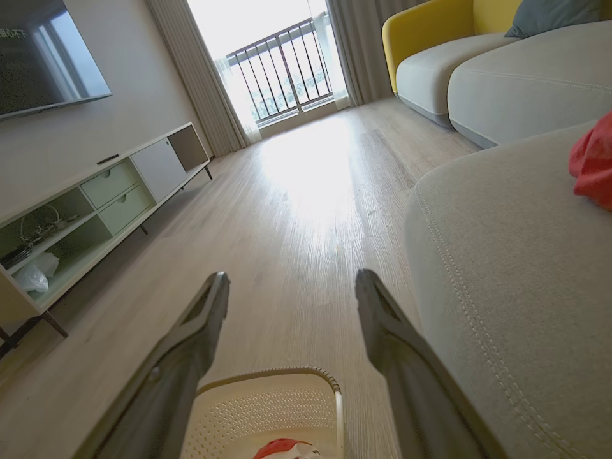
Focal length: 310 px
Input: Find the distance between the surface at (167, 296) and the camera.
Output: 120.4 centimeters
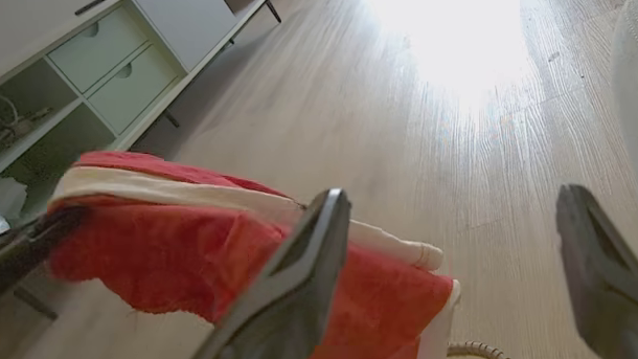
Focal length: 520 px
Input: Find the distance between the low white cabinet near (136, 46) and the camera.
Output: 177.8 centimeters
